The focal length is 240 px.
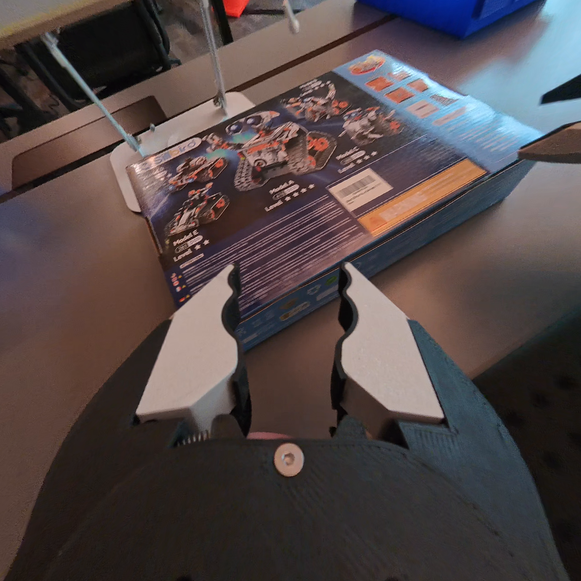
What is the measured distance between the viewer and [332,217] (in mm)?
188

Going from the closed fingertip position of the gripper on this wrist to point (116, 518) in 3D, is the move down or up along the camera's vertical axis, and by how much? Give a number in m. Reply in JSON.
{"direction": "down", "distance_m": 0.055}

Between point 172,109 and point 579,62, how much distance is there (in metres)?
0.58

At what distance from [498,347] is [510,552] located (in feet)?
0.64

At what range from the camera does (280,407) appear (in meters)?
0.19

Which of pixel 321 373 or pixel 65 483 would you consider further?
pixel 321 373

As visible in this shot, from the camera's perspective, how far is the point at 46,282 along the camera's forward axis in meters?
0.28

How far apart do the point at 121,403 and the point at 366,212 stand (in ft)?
0.60

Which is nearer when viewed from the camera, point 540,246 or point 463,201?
point 463,201

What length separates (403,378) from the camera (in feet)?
0.23

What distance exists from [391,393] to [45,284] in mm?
375

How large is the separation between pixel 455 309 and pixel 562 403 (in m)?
0.08

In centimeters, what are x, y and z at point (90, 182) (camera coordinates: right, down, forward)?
(-28.7, -15.5, 35.0)

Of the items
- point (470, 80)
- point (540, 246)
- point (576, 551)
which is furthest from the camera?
point (470, 80)

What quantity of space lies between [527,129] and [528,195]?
69 millimetres

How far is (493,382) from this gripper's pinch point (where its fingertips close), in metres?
0.16

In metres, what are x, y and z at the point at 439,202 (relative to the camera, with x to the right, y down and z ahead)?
(0.111, -0.066, 0.182)

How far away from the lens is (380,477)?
0.153 feet

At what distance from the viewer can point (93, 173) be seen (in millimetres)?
358

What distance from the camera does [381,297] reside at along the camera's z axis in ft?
0.34

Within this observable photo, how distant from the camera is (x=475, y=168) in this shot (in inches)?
7.50

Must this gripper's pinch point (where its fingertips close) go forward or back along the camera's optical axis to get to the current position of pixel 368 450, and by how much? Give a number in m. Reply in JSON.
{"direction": "back", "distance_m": 0.101}

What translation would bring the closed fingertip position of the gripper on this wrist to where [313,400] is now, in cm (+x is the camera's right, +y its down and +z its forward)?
(1.8, 10.1, 3.8)

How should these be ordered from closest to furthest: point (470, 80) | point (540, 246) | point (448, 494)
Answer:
point (448, 494) < point (540, 246) < point (470, 80)

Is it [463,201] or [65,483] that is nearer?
[65,483]

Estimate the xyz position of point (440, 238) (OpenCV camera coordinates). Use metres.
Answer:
(0.145, -0.050, 0.236)

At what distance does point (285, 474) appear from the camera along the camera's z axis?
0.165 feet
